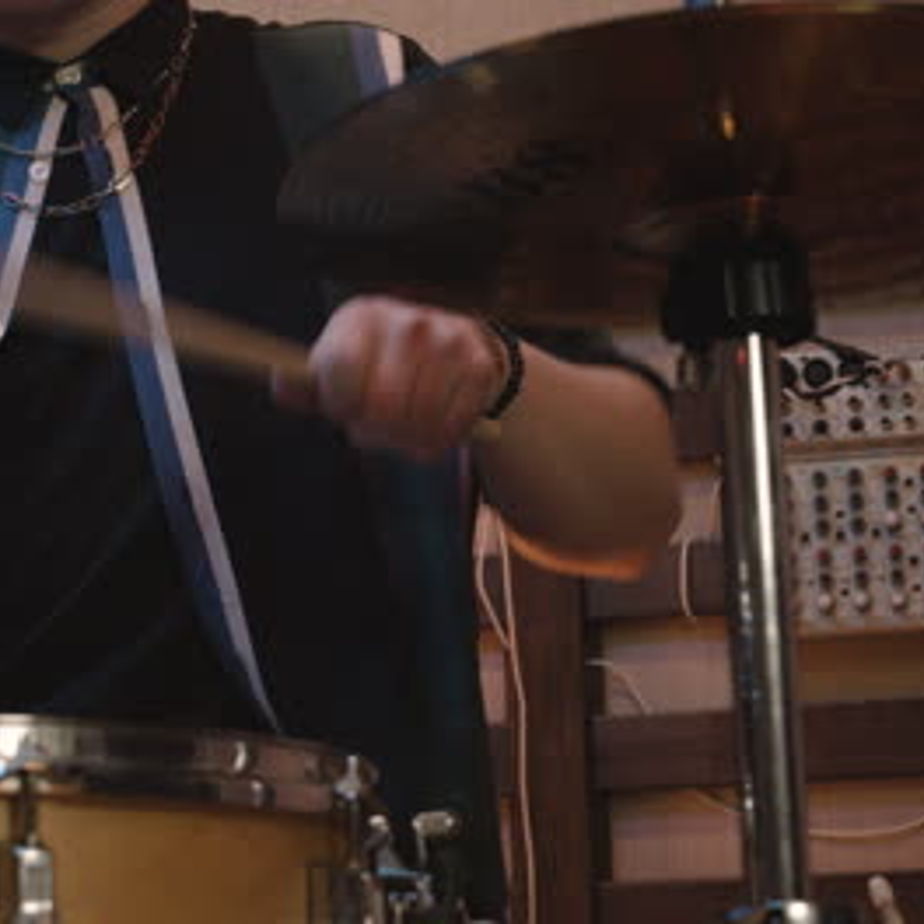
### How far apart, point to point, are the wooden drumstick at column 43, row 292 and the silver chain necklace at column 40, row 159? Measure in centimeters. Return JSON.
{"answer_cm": 20.0}

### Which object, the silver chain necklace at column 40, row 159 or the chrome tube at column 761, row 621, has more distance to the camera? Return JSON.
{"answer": "silver chain necklace"}

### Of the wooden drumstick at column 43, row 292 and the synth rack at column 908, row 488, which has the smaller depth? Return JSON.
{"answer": "wooden drumstick"}

